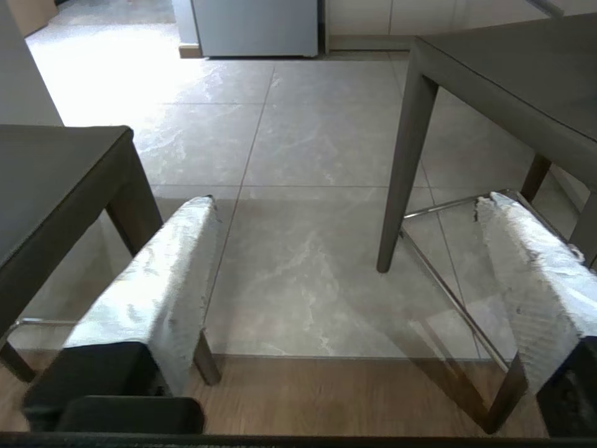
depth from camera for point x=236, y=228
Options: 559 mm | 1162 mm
1162 mm
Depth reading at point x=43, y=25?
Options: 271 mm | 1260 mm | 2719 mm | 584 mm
2719 mm
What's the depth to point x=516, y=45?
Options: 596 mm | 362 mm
596 mm
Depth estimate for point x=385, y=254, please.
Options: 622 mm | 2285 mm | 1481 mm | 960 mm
960 mm
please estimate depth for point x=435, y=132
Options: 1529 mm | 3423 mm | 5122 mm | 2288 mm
1529 mm
